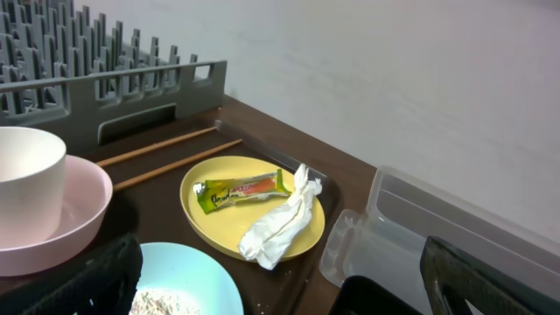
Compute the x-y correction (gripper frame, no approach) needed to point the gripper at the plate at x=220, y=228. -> Move the gripper 6.7 cm left and 14.0 cm down.
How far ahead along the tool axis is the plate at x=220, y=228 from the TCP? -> The plate at x=220, y=228 is 19.0 cm ahead.
